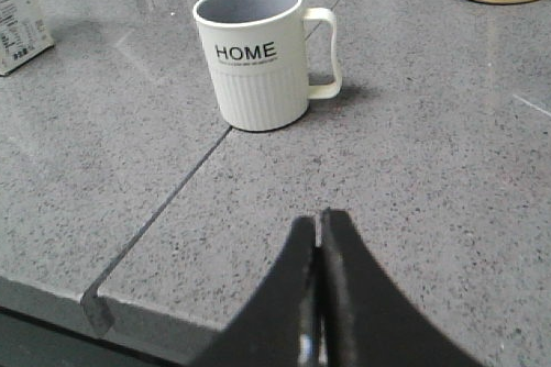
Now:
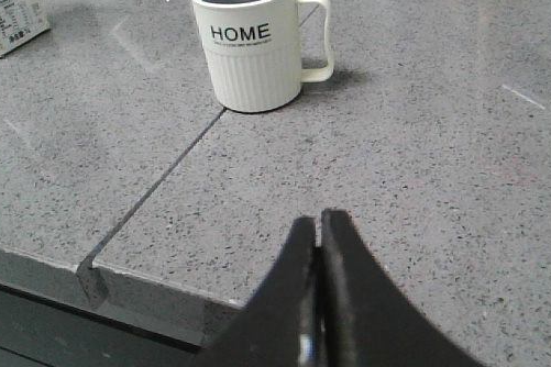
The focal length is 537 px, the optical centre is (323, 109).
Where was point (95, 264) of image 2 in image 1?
[99, 293]
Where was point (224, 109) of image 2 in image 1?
[230, 128]
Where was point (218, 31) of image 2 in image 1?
[222, 50]
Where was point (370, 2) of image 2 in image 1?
[376, 14]
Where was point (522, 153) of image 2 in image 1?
[537, 172]
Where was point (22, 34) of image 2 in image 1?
[26, 51]
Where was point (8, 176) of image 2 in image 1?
[11, 200]
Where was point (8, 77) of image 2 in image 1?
[12, 96]
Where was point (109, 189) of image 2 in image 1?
[114, 213]
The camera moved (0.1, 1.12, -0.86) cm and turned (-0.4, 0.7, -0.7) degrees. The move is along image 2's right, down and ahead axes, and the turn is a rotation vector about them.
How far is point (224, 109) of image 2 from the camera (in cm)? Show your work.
Same point in image 1: (230, 128)
Lens distortion: small
Corrected for the turn = (230, 128) rotated by (0.4, -0.7, 0.7) degrees = (223, 123)
Shift in y = 123 - 109 = 14 px
Pixels from centre = 123 - 109 = 14 px
Depth = (focal length × move down - pixels from centre × move ahead) / shift = (537 × 1.12 - 14 × (-0.86)) / 14 = (601.44 - (-12.04)) / 14 = 613.48 / 14 = 43.8 cm
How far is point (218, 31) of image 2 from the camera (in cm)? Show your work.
Same point in image 1: (222, 50)
Lens distortion: small
Corrected for the turn = (222, 50) rotated by (0.4, -0.7, 0.7) degrees = (216, 45)
Shift in y = 45 - 31 = 14 px
Pixels from centre = 45 - 109 = -64 px
Depth = (focal length × move down - pixels from centre × move ahead) / shift = (537 × 1.12 - (-64) × (-0.86)) / 14 = (601.44 - 55.04) / 14 = 546.4 / 14 = 39.0 cm
